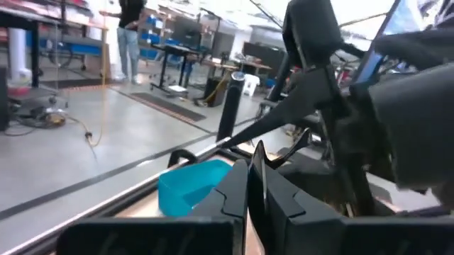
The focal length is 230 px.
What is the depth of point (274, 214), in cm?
7.0
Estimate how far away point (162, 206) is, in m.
0.438
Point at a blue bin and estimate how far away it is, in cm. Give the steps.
Location: (186, 183)
Edge pixels: (160, 209), (208, 161)
Apparent size = √((208 − 160)² + (209 − 161)²) = 68 px
Real size ≈ 15.0 cm
Depth = focal length × real size ÷ apparent size = 230 × 15.0 ÷ 68 = 50.7 cm
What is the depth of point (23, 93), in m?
2.486
